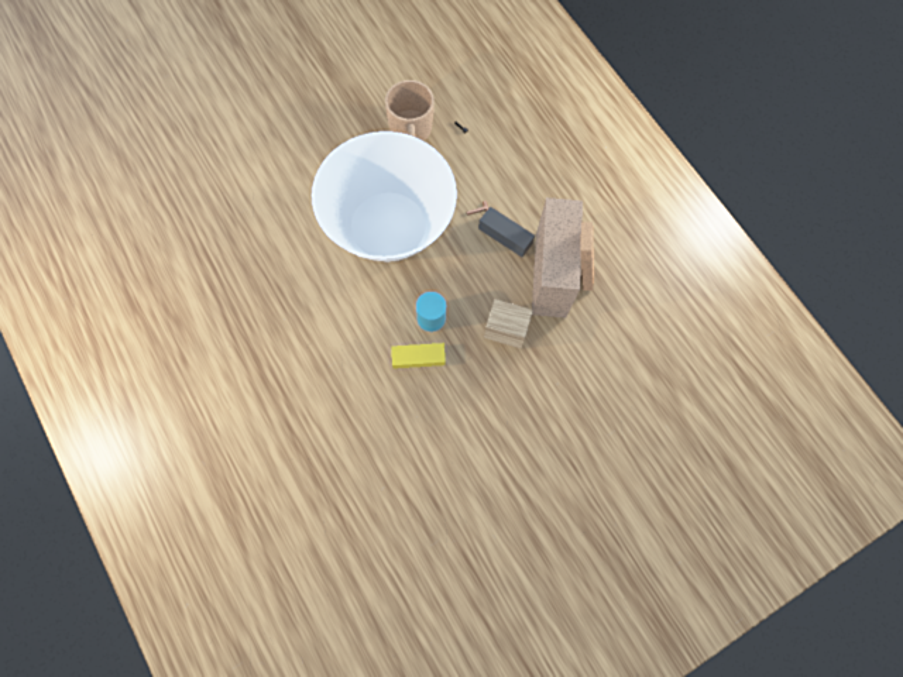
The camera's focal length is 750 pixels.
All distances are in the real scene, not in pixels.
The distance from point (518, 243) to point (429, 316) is 18.9 cm.
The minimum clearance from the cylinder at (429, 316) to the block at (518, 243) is 14.4 cm.
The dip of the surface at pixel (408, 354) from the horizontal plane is 0°.
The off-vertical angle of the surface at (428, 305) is 90°.
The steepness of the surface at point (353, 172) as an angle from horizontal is 66°.
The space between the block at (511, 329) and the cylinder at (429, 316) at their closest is 6.3 cm.
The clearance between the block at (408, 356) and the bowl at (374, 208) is 12.6 cm.
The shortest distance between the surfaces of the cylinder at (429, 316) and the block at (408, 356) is 2.5 cm.
